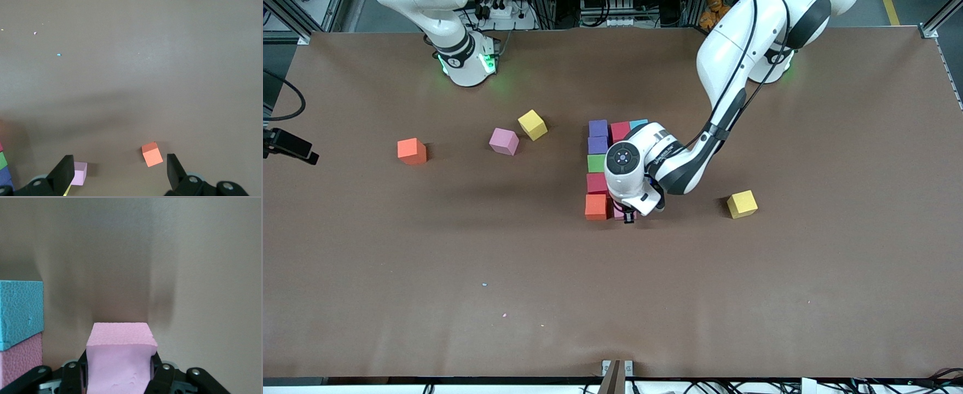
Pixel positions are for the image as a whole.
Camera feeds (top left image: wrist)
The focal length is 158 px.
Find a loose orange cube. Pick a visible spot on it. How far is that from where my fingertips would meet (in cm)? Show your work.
Where the fingertips would meet: at (121, 156), depth ≈ 16.4 cm
Loose orange cube: at (152, 154), depth ≈ 57.9 cm
Ahead = object depth − fingertip depth = 57.9 − 16.4 = 41.5 cm
Right of the fingertips ≈ 8.6 cm
Down from the fingertips ≈ 14.6 cm
Straight-line distance = √(ahead² + right² + down²) = √(41.5² + 8.6² + 14.6²) = 44.8 cm
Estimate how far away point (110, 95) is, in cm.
59.6
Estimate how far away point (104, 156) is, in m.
0.635
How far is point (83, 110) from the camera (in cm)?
60.3
